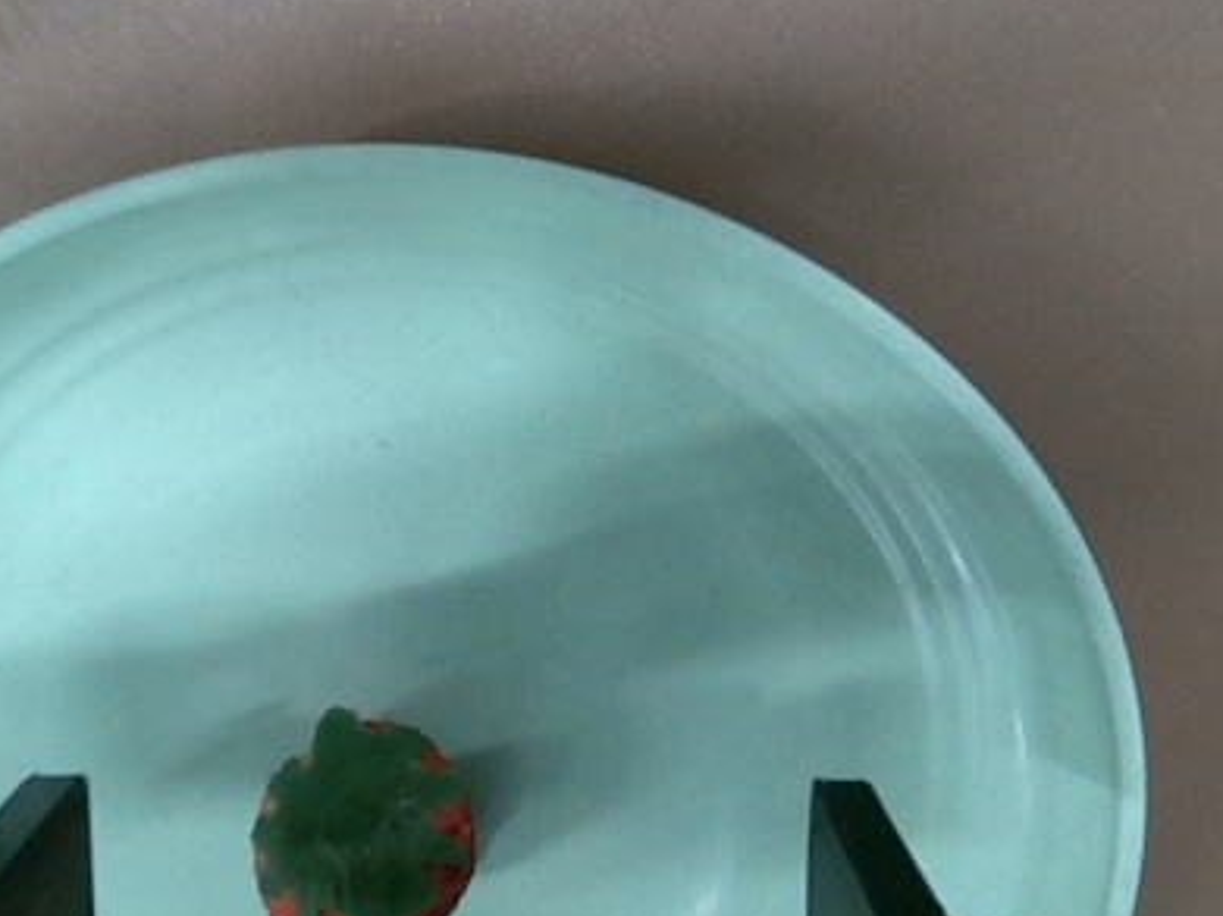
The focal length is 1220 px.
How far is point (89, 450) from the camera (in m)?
0.17
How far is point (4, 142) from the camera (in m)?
0.16
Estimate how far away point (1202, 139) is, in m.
0.16
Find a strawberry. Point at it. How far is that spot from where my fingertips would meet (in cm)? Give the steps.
Where the fingertips would meet: pixel (454, 806), depth ≈ 16.4 cm
Strawberry: pixel (359, 839), depth ≈ 15.7 cm
Ahead = object depth − fingertip depth = 15.7 − 16.4 = -0.7 cm
Right of the fingertips ≈ -1.2 cm
Down from the fingertips ≈ 0.2 cm
Distance = √(ahead² + right² + down²) = √((-0.7)² + (-1.2)² + 0.2²) = 1.4 cm
